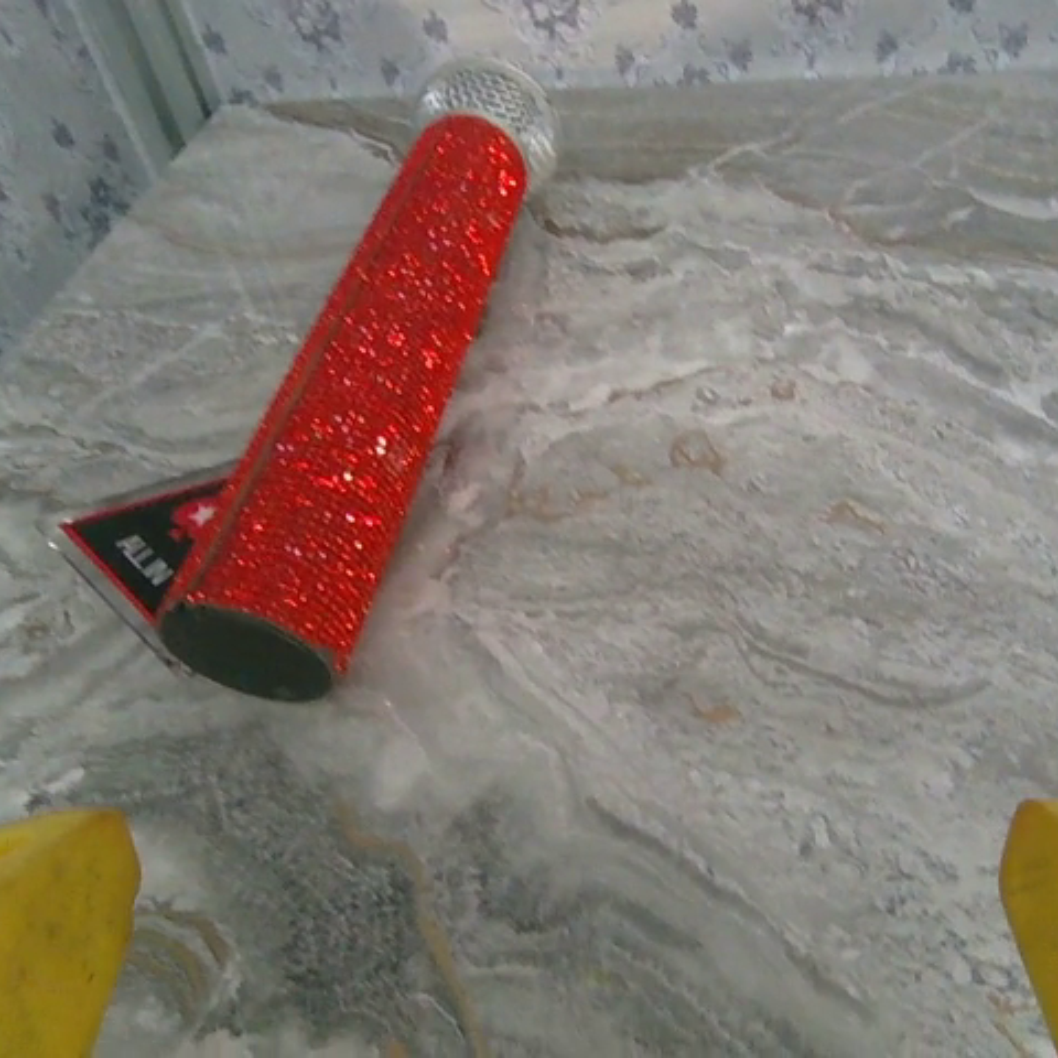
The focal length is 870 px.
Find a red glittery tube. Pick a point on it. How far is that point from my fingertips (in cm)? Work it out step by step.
Where the fingertips would meet: pixel (562, 855), depth ≈ 9.3 cm
Red glittery tube: pixel (272, 594), depth ≈ 16.6 cm
Forward = object depth - fingertip depth = 16.6 - 9.3 = 7.3 cm
Right of the fingertips ≈ -5.5 cm
Down from the fingertips ≈ -2.3 cm
Distance = sqrt(forward^2 + right^2 + down^2) = sqrt(7.3^2 + (-5.5)^2 + (-2.3)^2) = 9.4 cm
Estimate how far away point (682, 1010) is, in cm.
14.3
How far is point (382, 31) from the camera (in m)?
0.409
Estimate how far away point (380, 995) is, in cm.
15.0
